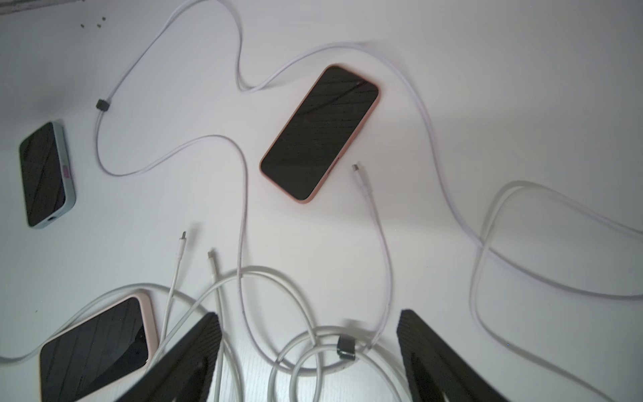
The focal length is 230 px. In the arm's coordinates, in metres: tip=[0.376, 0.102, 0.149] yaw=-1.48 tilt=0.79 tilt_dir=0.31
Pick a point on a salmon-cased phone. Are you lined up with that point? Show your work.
Salmon-cased phone: at (320, 132)
Going straight down, the gripper lands at: (342, 295)
Error right in the picture ≈ -0.019 m
Error up in the picture ≈ 0.162 m
Picture right, in the arm's axes = (cos(yaw), sin(yaw)) = (cos(-1.48), sin(-1.48)) = (0.091, -0.996)
Picture up, in the arm's axes = (-sin(yaw), cos(yaw)) = (0.996, 0.091)
Move = error right × picture right + error up × picture up = -0.019 × (0.091, -0.996) + 0.162 × (0.996, 0.091) = (0.160, 0.034) m
Target = tip + move = (0.376, 0.102) + (0.160, 0.034) = (0.536, 0.136) m
Length of the move = √(0.160² + 0.034²) = 0.164 m
Lined up (within 0.02 m)? 0.164 ≥ 0.02, so no
